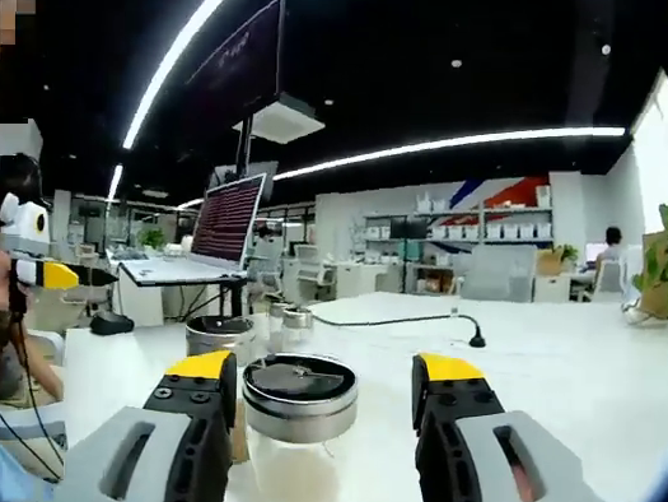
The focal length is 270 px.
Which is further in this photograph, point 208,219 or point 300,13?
point 300,13

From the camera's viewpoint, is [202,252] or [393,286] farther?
[393,286]

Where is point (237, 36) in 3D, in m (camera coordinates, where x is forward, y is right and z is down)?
(0.570, -0.285, -0.635)

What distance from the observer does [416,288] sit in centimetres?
513.8

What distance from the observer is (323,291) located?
405.6 cm

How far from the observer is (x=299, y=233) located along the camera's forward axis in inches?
226.96

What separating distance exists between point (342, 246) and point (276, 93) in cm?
513.7

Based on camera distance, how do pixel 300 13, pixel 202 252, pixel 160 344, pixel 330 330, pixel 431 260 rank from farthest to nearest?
pixel 431 260
pixel 300 13
pixel 202 252
pixel 330 330
pixel 160 344

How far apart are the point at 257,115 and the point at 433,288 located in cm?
428.9

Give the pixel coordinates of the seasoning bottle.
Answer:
[297, 442]

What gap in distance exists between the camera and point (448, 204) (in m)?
5.096

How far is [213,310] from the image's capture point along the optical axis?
186.0 centimetres

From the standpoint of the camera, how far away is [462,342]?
1.613ft

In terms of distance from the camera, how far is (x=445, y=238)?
497.7 cm

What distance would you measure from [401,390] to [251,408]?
276mm

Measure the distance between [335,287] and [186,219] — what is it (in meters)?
3.032

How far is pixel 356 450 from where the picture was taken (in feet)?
0.641

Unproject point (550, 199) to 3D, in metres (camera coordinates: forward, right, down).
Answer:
(3.597, 3.899, -0.847)
